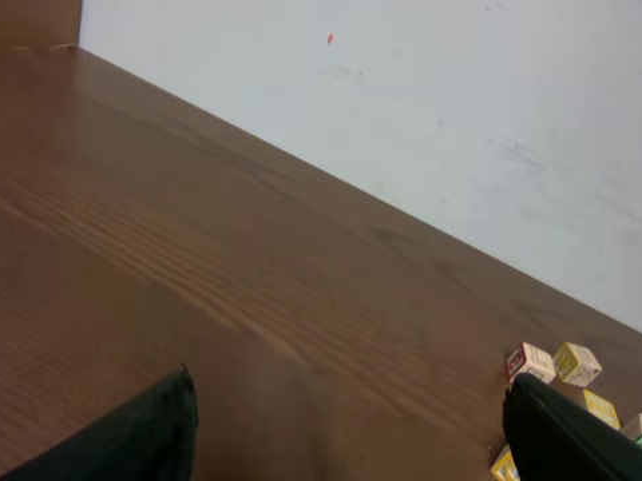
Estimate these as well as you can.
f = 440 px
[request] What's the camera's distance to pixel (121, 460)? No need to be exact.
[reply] About 7 cm.
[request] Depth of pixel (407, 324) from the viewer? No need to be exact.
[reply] About 41 cm.
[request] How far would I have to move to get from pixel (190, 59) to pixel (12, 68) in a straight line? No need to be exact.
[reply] About 21 cm.
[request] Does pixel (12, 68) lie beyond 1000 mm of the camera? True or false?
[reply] False.
